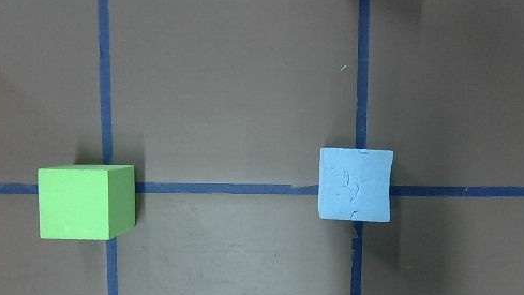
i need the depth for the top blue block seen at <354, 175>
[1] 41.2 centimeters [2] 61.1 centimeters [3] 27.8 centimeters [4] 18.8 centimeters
[1] 41.2 centimeters
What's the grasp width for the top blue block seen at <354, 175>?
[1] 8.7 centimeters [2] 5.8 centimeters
[2] 5.8 centimeters
